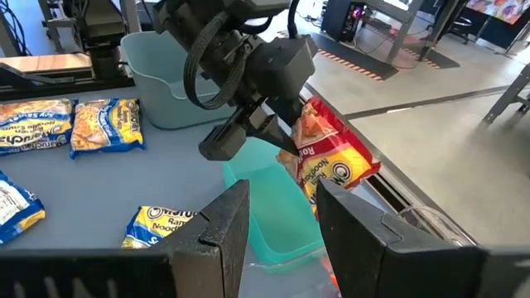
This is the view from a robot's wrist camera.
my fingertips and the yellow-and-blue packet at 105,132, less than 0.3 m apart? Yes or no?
no
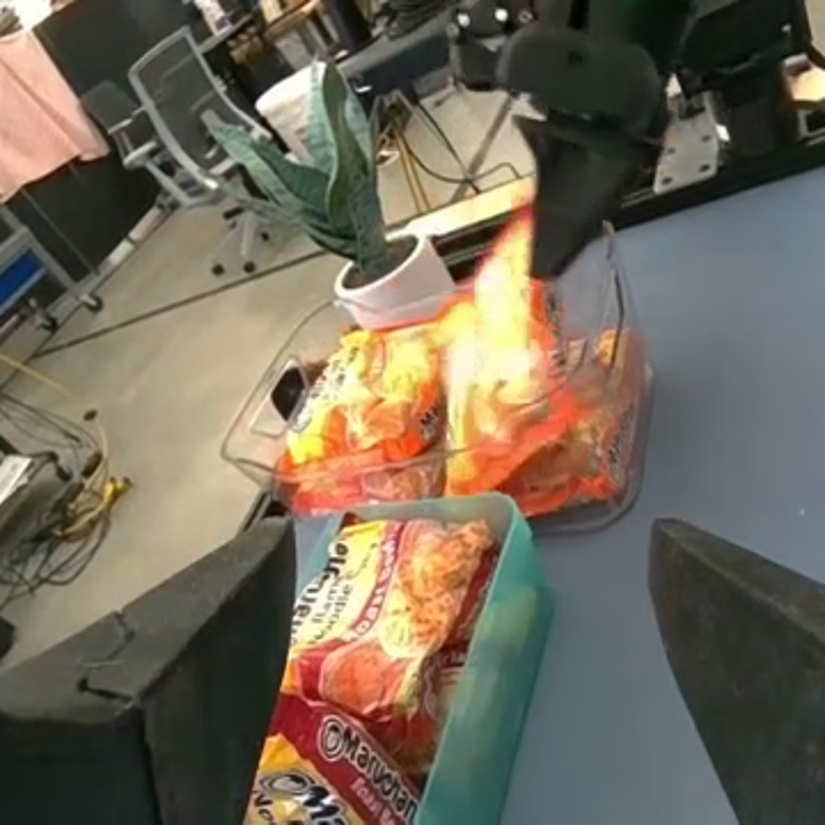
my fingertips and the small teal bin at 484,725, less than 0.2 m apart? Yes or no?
no
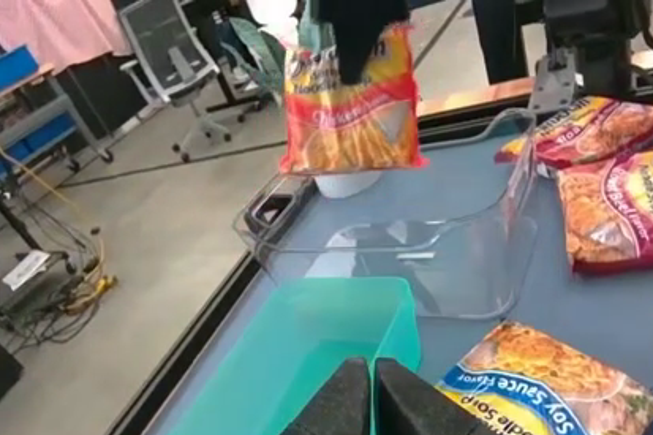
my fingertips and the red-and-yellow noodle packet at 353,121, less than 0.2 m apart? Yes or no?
no
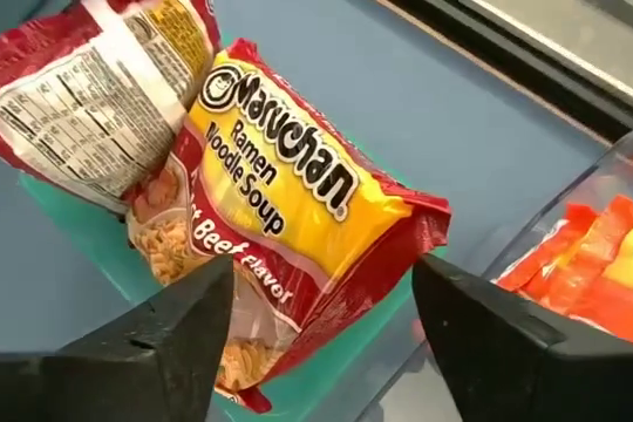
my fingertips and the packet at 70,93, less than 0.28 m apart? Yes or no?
yes
